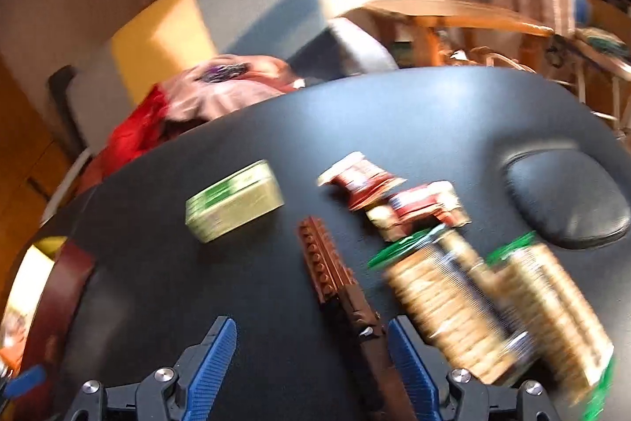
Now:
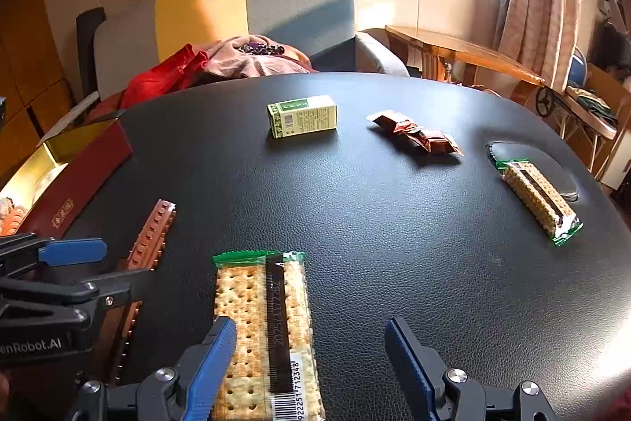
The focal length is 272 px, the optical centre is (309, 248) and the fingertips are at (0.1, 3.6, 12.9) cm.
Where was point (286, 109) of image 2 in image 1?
[209, 204]
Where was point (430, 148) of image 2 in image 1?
[410, 229]
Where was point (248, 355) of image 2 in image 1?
out of view
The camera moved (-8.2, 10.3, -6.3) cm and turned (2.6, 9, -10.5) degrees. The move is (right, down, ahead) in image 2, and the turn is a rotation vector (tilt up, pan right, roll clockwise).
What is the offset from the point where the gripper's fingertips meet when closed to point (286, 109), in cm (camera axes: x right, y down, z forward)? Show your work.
In image 1: (209, 204)
Lens distortion: significant, but it mostly cancels in the depth
With the camera's turn undone = (209, 204) rotated by (-2.6, -9, 10.5) degrees = (168, 191)
Disparity in x = 168 - 286 = -118 px
Pixels from centre = 168 - 309 = -141 px
Depth = (focal length · move right - pixels from centre · move ahead) / disparity = (272 · (-8.2) - (-141) · (-6.3)) / (-118) = (-2230.4 - 888.3) / (-118) = -3118.7 / (-118) = 26.4 cm
Right of the camera ≈ -2.5 cm
Down from the camera ≈ -15.0 cm
From the fingertips = (right, down, depth) - fingertips = (-2.5, -15.0, 26.4) - (0.1, 3.6, 12.9) = (-2.6, -18.6, 13.5) cm
Between the fingers? no
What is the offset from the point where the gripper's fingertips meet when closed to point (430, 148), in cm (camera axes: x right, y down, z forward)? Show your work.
In image 1: (410, 229)
Lens distortion: too large to triangulate
Estimated depth ≈ 23.8 cm
Right of the camera ≈ 12.0 cm
Down from the camera ≈ -10.0 cm
From the fingertips = (right, down, depth) - fingertips = (12.0, -10.0, 23.8) - (0.1, 3.6, 12.9) = (11.9, -13.6, 10.9) cm
Between the fingers? no
